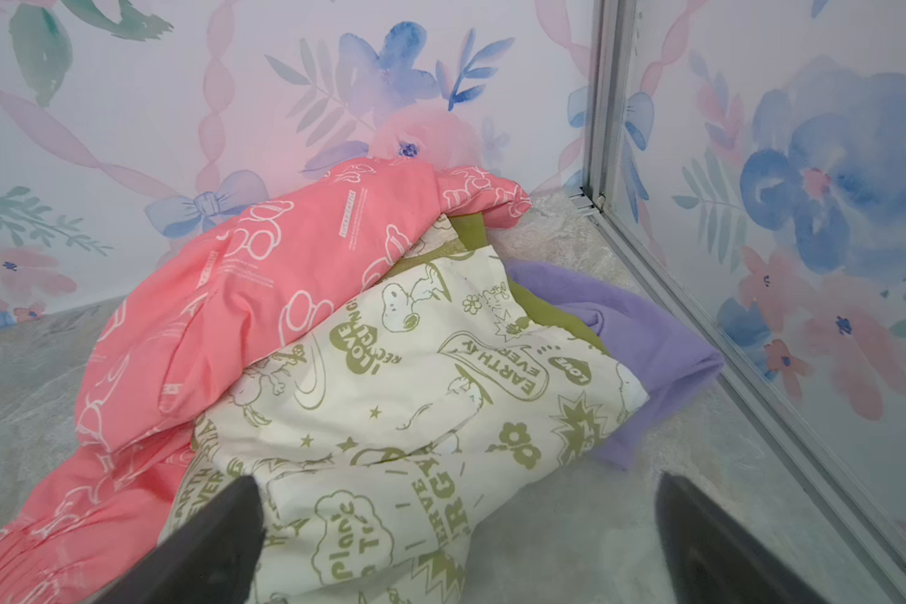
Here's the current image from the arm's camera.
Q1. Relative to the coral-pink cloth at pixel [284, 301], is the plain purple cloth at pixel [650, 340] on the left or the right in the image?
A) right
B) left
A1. A

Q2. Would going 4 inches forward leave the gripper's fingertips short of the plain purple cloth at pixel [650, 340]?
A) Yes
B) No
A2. A

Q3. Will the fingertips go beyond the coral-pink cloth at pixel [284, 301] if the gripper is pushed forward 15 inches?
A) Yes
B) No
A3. A

